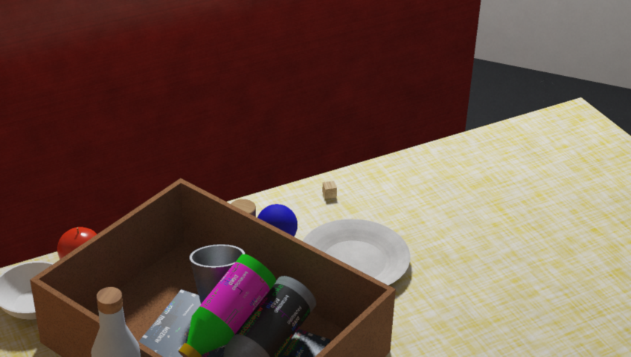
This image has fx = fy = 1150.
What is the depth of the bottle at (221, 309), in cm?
150.8
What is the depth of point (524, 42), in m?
3.910
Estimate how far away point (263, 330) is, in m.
1.525
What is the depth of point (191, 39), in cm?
214.0
